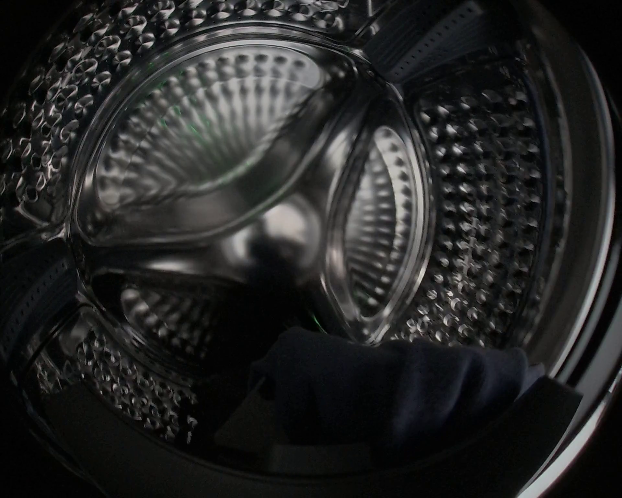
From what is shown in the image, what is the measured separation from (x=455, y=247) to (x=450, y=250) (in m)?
0.01

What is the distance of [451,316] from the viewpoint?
0.20m

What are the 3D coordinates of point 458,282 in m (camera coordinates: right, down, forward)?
(0.225, 0.051, 0.201)

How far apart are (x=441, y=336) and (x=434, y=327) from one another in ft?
0.06

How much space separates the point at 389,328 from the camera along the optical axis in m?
0.27

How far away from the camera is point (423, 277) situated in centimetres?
25.8

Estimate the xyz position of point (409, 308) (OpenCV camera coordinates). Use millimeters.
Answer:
(174, 105, 262)

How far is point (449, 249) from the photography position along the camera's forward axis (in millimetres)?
223

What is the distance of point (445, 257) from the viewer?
0.23 meters

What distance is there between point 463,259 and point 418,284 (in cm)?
8.8

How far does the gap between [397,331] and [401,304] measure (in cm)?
4.8

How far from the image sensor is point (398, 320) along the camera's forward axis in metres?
0.27

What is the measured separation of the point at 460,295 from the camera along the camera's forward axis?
0.19 m

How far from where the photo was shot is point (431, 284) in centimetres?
24.3

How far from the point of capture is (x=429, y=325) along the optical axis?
0.22 meters

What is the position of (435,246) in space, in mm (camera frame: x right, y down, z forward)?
(211, -4, 245)

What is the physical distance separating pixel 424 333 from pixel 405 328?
0.04 m
